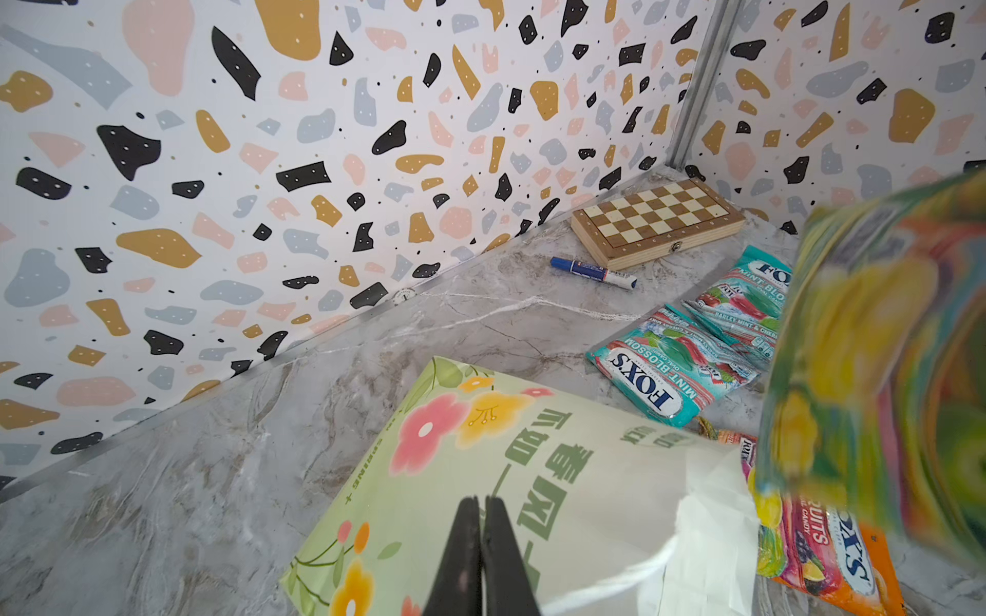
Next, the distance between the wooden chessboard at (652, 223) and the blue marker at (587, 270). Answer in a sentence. In the real scene, the wooden chessboard at (652, 223) and the blue marker at (587, 270) are separated by 13.8 centimetres, point to point.
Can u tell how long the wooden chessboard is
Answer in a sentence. Measured along its longest side, the wooden chessboard is about 25.1 centimetres.
